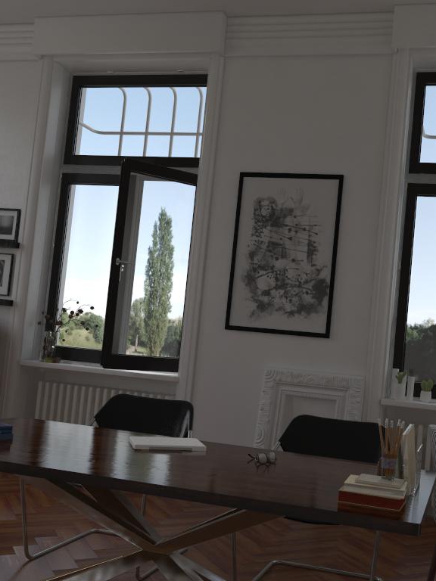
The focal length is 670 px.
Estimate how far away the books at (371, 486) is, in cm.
236.3
